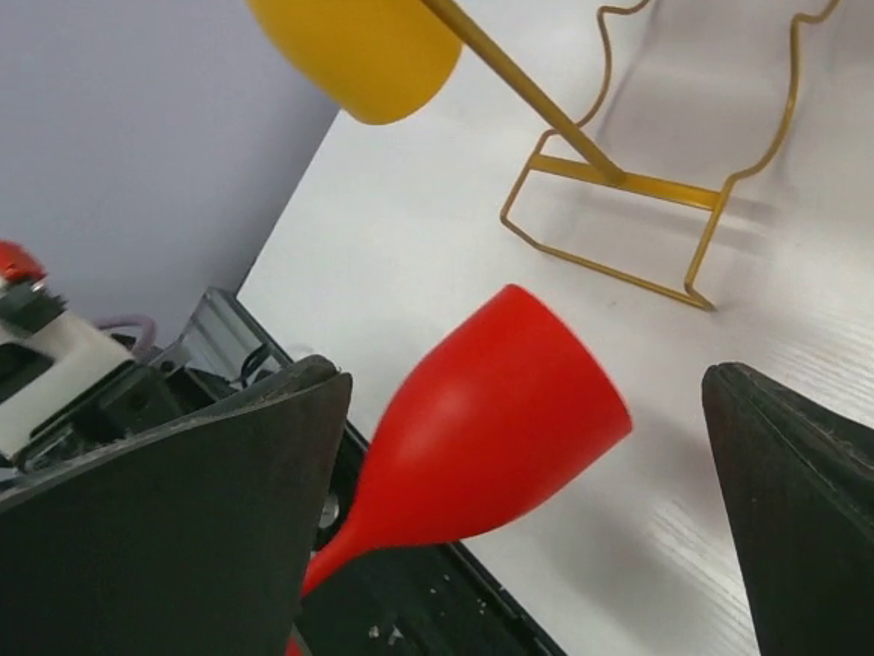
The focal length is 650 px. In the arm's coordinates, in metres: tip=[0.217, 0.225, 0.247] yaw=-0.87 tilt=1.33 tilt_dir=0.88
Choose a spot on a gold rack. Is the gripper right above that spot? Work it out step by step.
Gold rack: at (594, 169)
Going straight down, the gripper lands at: (813, 478)
Error right in the image ≈ -0.092 m
Error up in the image ≈ 0.194 m
Image right, in the arm's axes = (cos(yaw), sin(yaw)) = (cos(-0.87), sin(-0.87)) = (0.645, -0.764)
Image up, in the arm's axes = (-sin(yaw), cos(yaw)) = (0.764, 0.645)
Move = error right × image right + error up × image up = -0.092 × (0.645, -0.764) + 0.194 × (0.764, 0.645) = (0.089, 0.195) m
Target = tip + move = (0.217, 0.225) + (0.089, 0.195) = (0.306, 0.420) m
Distance to move = √(0.089² + 0.195²) = 0.214 m
Lined up (within 0.02 m)? 0.214 ≥ 0.02, so no
